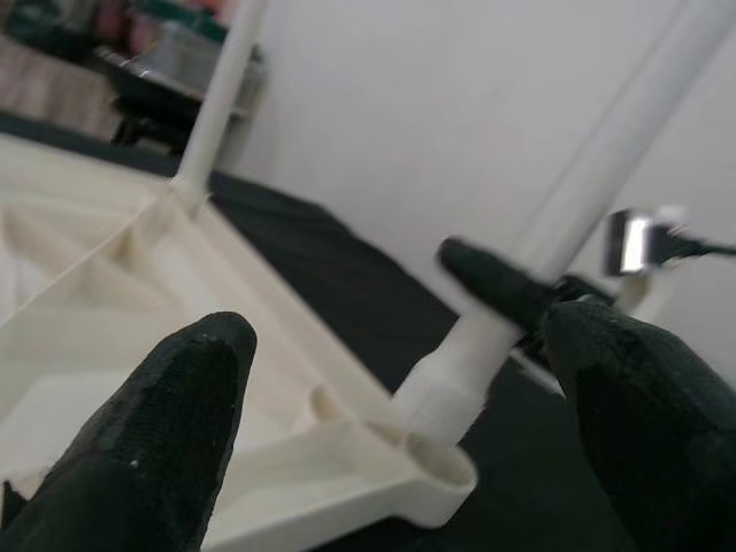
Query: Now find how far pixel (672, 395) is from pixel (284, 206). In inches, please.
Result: 32.6
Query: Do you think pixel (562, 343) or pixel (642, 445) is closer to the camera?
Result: pixel (642, 445)
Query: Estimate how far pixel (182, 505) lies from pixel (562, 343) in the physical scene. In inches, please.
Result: 2.8
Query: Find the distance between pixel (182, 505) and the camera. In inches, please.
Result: 2.5
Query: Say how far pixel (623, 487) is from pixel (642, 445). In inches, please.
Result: 0.3
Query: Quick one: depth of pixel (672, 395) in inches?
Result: 2.6
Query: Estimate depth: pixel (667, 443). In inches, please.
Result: 2.5
